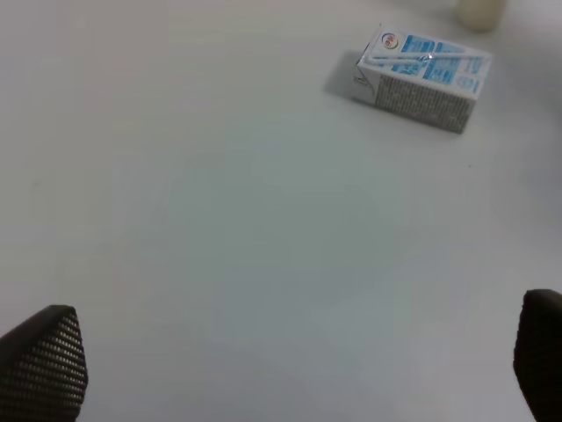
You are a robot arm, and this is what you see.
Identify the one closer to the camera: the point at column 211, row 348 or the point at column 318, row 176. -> point at column 211, row 348
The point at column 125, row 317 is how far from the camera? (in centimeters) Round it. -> 37
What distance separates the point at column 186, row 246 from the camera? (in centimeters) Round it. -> 40
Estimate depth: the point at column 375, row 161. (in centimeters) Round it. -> 45
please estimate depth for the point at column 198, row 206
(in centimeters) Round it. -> 42
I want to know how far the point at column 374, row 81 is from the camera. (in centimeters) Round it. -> 47
